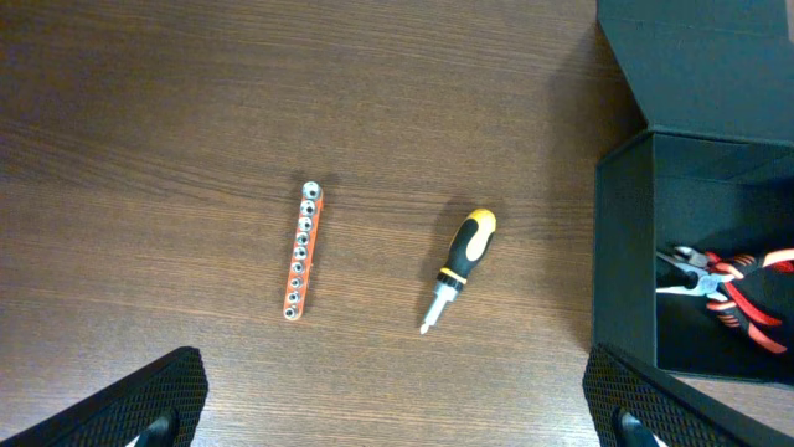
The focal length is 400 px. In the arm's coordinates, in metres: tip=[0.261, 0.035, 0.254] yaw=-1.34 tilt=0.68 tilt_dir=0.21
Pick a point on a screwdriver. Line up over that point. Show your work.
Screwdriver: pixel (473, 237)
Going straight down, the gripper lands at: (391, 329)
Error right in the image ≈ 0.068 m
Error up in the image ≈ 0.075 m
Image right, in the arm's axes = (cos(yaw), sin(yaw)) = (cos(-1.34), sin(-1.34)) = (0.229, -0.973)
Image up, in the arm's axes = (-sin(yaw), cos(yaw)) = (0.973, 0.229)
Move = error right * image right + error up * image up = 0.068 * (0.229, -0.973) + 0.075 * (0.973, 0.229) = (0.089, -0.049) m
New position = tip + move = (0.261, 0.035) + (0.089, -0.049) = (0.350, -0.014) m
Length of the move = sqrt(0.089^2 + (-0.049)^2) = 0.102 m
Lined up already (within 0.02 m)? 0.102 >= 0.02, so no
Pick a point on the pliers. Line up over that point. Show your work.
Pliers: pixel (717, 271)
Going straight down, the gripper lands at: (391, 329)
Error right in the image ≈ 0.288 m
Error up in the image ≈ 0.049 m
Image right, in the arm's axes = (cos(yaw), sin(yaw)) = (cos(-1.34), sin(-1.34)) = (0.229, -0.973)
Image up, in the arm's axes = (-sin(yaw), cos(yaw)) = (0.973, 0.229)
Move = error right * image right + error up * image up = 0.288 * (0.229, -0.973) + 0.049 * (0.973, 0.229) = (0.114, -0.269) m
New position = tip + move = (0.261, 0.035) + (0.114, -0.269) = (0.375, -0.234) m
Length of the move = sqrt(0.114^2 + (-0.269)^2) = 0.292 m
Lined up already (within 0.02 m)? 0.292 >= 0.02, so no
